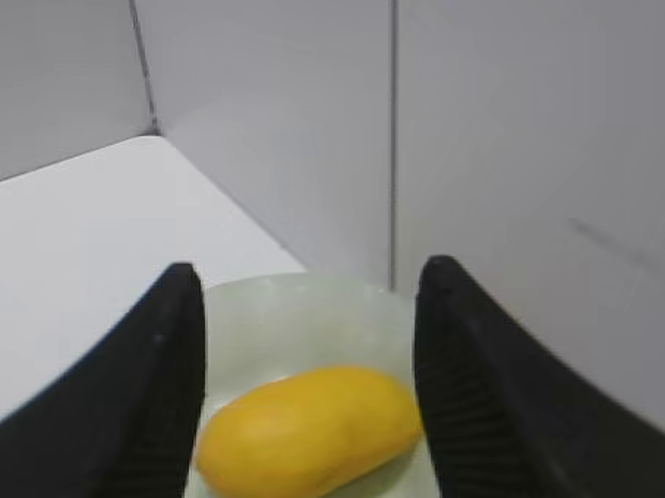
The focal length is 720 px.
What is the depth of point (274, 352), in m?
0.47
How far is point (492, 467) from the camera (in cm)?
8.1
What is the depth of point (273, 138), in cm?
53.9
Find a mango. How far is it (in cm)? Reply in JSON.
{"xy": [305, 437], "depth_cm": 36.7}
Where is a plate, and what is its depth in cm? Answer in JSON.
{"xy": [289, 318], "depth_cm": 46.6}
